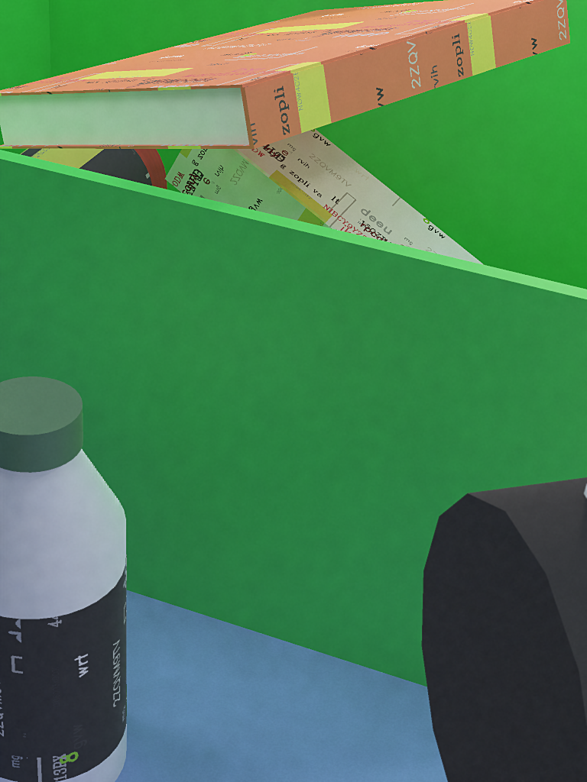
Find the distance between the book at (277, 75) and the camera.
It's roughly 524 millimetres from the lens.

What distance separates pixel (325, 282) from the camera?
About 486 millimetres.

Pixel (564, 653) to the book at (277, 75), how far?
Looks like 296 millimetres.

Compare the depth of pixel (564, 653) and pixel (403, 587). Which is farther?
My answer is pixel (403, 587).

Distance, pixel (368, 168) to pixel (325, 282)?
Roughly 322 millimetres.

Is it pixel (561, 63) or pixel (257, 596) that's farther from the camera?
I think pixel (561, 63).

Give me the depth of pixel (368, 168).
Its depth is about 796 millimetres.

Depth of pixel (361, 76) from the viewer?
I'd say 556 millimetres.

